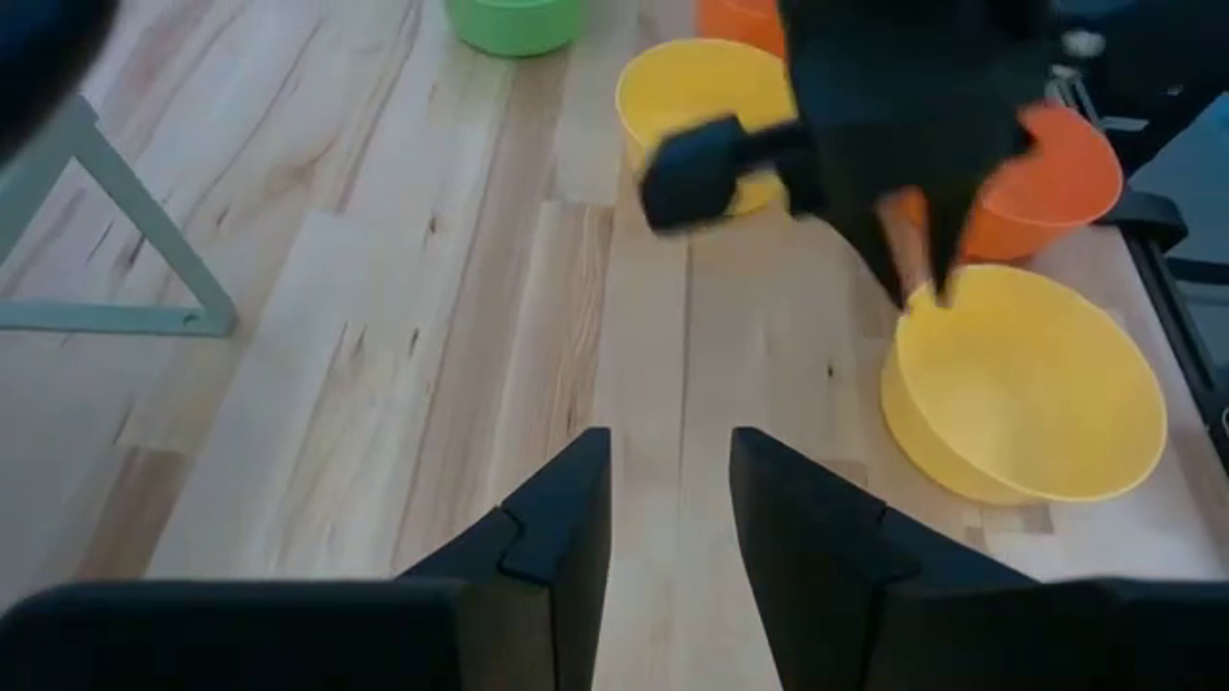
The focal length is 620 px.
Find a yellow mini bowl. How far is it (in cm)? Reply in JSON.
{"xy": [1022, 390], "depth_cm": 32.5}
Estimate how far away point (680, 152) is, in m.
0.25
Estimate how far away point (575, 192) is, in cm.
37.8
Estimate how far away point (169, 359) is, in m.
0.30
